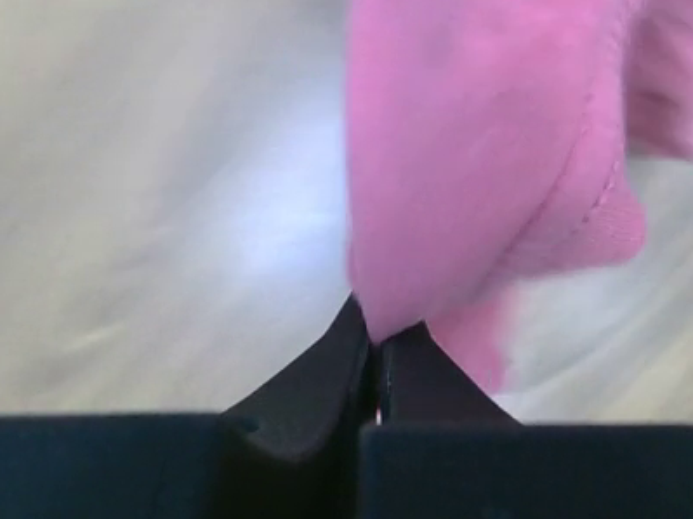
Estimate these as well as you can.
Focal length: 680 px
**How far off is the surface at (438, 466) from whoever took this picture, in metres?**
0.033 metres

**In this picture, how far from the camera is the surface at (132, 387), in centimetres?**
29.9 centimetres

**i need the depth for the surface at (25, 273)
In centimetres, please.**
29.4 centimetres

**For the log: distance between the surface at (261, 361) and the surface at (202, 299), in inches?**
1.4 inches

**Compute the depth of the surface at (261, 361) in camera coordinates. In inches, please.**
11.3 inches

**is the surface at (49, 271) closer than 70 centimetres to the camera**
Yep

